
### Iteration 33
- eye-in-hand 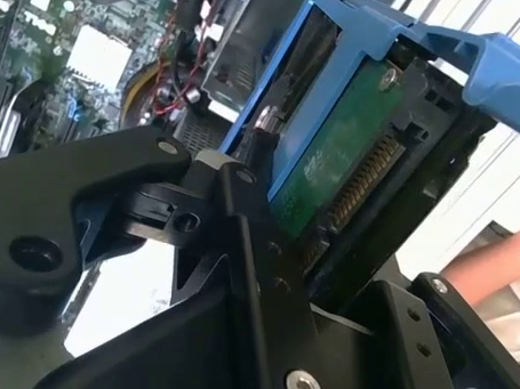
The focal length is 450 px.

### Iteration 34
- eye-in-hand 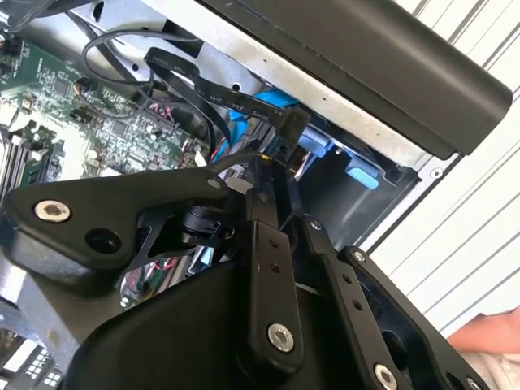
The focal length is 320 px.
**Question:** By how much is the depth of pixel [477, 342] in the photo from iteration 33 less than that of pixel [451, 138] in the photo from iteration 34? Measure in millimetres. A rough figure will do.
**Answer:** 33

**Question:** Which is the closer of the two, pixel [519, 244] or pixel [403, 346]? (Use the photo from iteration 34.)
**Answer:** pixel [403, 346]

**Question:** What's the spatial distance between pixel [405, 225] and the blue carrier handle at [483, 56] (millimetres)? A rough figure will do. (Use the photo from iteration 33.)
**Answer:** 40

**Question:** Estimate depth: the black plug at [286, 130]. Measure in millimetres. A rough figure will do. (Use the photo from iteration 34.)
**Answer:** 124

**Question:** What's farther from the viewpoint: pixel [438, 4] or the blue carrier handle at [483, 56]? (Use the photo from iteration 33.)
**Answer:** pixel [438, 4]

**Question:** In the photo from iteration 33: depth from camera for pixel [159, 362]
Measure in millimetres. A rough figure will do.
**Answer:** 67

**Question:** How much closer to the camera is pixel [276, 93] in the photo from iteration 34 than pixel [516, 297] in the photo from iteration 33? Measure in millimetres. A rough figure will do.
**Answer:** 509

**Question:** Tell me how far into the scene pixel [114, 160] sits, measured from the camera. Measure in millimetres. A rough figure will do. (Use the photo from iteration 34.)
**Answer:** 313

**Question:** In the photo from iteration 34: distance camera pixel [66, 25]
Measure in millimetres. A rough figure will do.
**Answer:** 271

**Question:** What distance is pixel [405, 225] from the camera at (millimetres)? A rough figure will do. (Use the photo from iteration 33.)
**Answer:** 104

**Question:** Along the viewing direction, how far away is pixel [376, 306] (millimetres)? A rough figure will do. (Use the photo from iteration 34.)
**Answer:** 106

